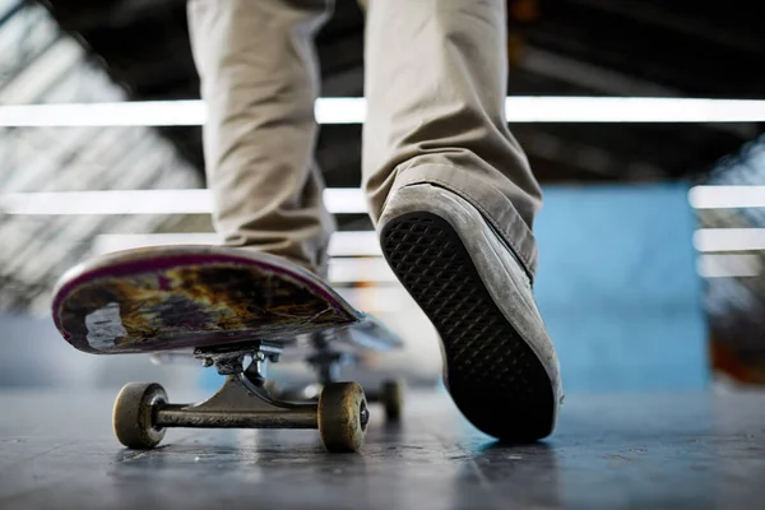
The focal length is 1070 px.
How far back from the lens is the skateboard near (223,339), in cm?
Answer:
85.1
What is the distance between the camera and the gray canvas sneaker near (476,311), in cm?
Answer:
80.7
How far off is the skateboard truck near (241,403) from whoever took this picture, in cm?
Answer:
87.6
Determine whether the surface at (139,305) is positioned at a distance of less than 140 cm from the camera.
Answer:
yes
The surface at (467,45) is less than 100 cm from camera, true?
Answer:
yes
How much distance separates the camera from the surface at (483,77), in cm?
Answer:
86.1
Estimate, in the real 3D scene, the distance from the skateboard near (223,339) to the surface at (467,45). Answer in cm.
Answer:
30.4
Depth reading at the surface at (236,63), in cm?
Answer:
98.3
